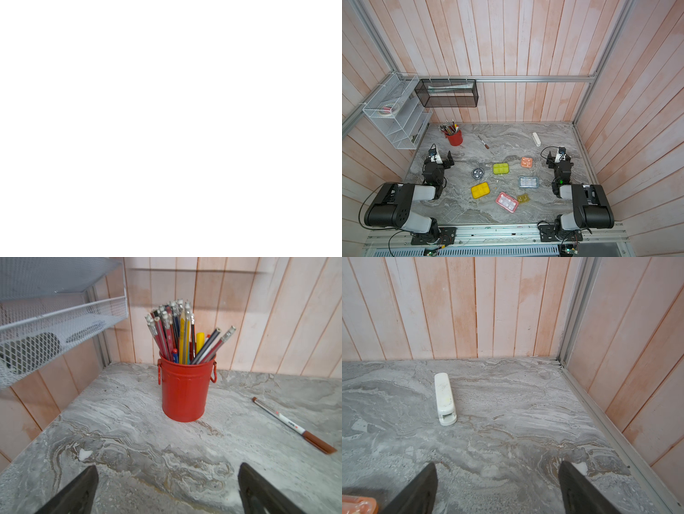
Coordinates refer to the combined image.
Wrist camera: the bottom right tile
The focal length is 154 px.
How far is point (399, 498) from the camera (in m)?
0.068
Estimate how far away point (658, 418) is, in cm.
27.0
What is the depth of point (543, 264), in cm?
38.6
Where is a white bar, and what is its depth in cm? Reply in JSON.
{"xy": [444, 400], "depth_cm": 27.3}
